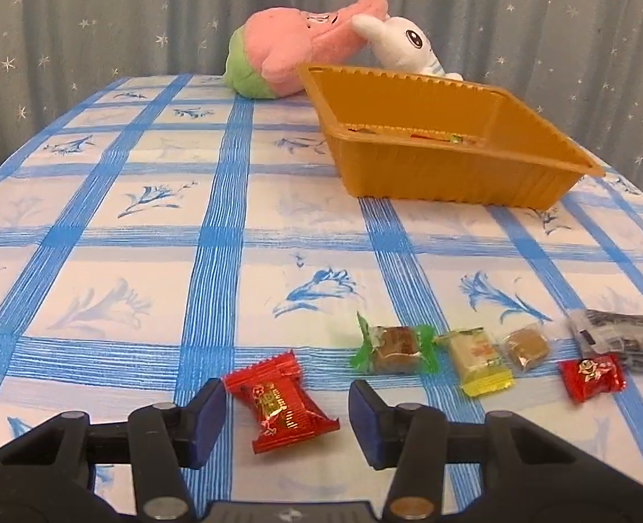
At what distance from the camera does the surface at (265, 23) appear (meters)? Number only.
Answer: 0.492
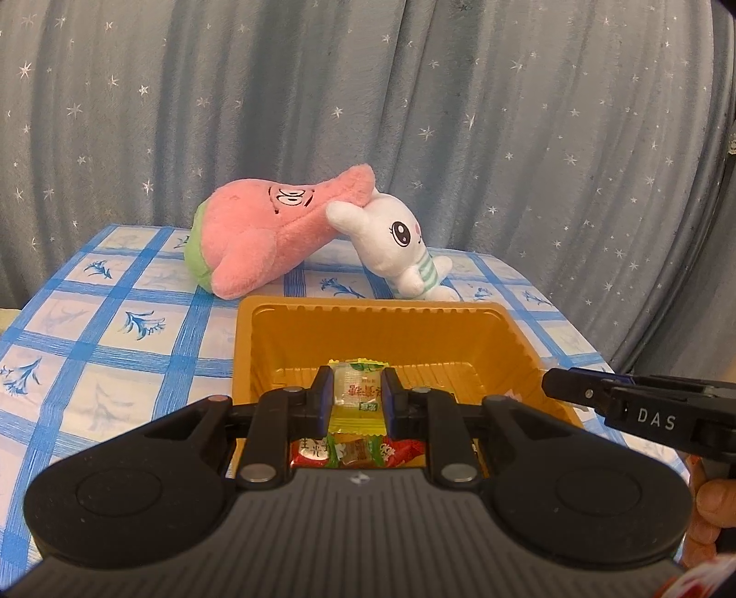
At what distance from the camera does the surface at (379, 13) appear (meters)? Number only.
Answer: 0.393
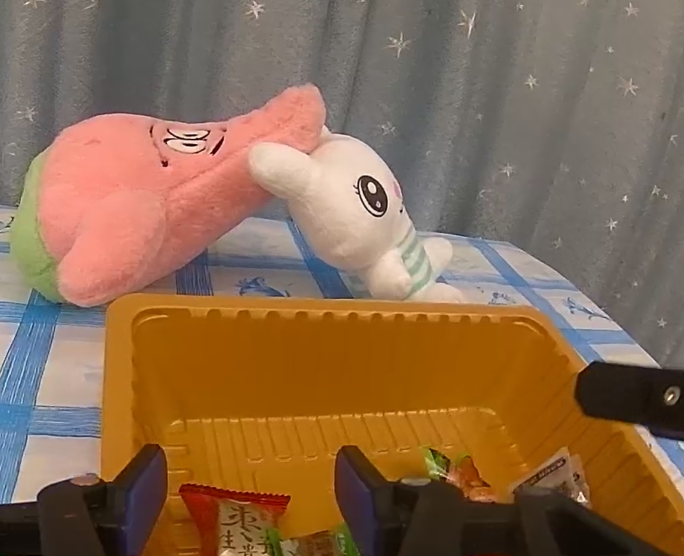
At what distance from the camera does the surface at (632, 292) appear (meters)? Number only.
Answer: 0.976
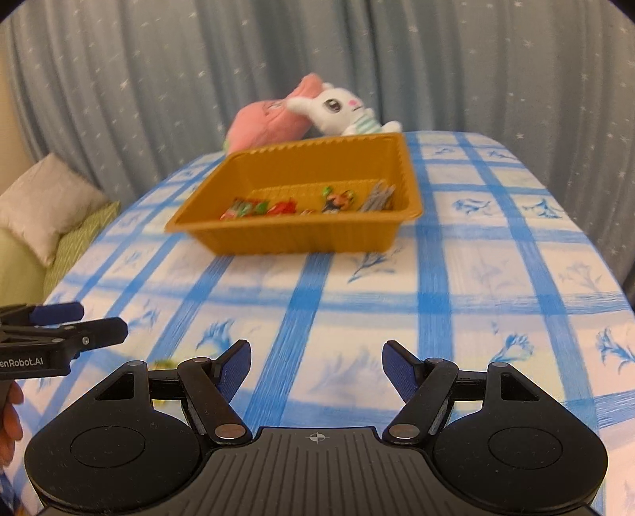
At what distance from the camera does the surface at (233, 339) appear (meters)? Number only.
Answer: 0.244
